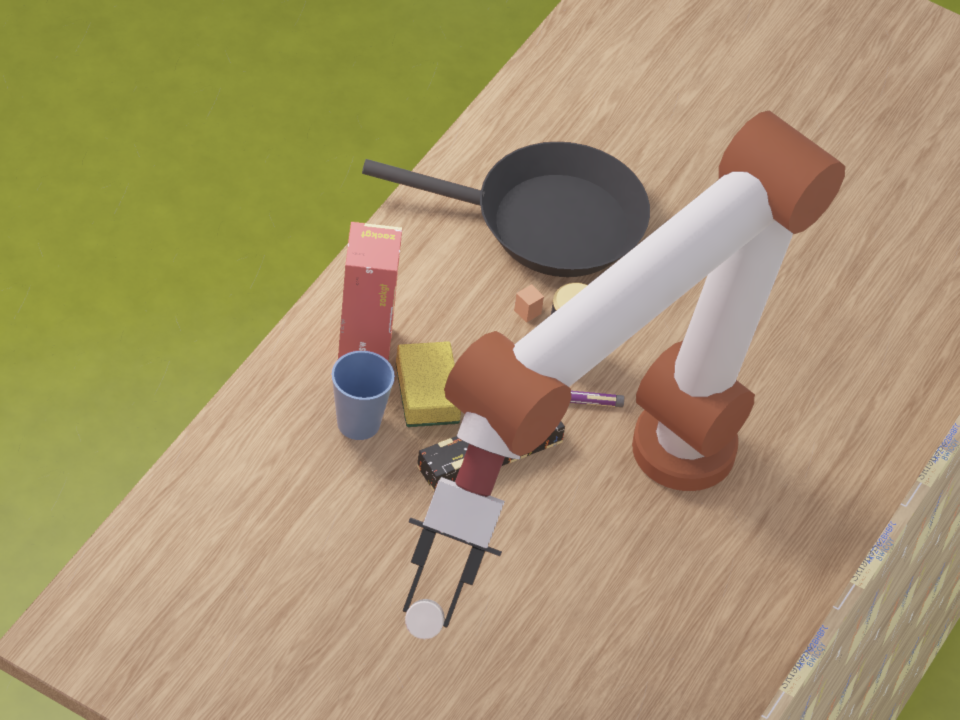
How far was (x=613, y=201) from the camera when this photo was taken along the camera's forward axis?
14.302ft

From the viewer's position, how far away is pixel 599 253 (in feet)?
14.091

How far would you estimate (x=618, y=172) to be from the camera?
435.5 cm

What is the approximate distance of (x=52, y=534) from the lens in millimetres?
4937

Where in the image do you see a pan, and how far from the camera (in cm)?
(550, 205), 434.4 cm

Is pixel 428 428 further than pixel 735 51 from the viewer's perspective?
No

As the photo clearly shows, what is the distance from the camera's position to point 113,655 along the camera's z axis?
381.1 centimetres

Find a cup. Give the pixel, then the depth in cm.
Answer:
(361, 392), 407.0 cm

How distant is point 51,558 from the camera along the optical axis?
4907 millimetres

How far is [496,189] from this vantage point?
433.1 cm

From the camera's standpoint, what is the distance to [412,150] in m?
5.535

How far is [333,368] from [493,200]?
45.2cm

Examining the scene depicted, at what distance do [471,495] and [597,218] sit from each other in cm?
73.2

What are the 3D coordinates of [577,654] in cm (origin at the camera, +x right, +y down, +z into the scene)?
(12.3, 37.1, 387.2)

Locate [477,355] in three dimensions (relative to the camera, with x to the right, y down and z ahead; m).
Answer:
(-0.003, -0.005, 3.705)

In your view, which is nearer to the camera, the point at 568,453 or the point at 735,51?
the point at 568,453

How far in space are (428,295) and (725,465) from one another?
491mm

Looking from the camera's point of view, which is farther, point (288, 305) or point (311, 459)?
point (288, 305)

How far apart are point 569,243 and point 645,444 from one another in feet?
1.263
